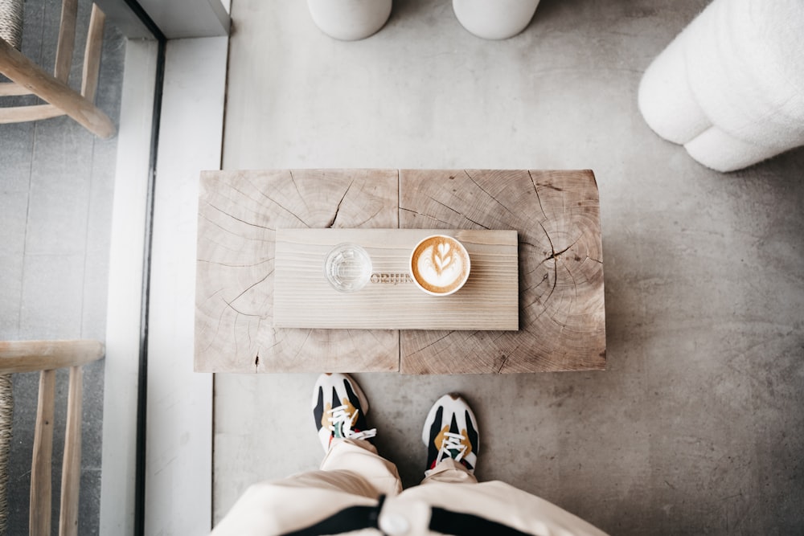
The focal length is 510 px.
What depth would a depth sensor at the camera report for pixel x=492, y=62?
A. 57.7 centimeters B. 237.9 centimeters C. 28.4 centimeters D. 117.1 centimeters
D.
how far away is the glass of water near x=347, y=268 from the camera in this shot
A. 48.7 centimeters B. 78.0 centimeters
B.
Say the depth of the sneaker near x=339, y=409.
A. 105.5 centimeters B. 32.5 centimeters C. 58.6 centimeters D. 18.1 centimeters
A.
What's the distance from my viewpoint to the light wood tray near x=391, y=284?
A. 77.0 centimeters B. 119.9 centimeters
A.
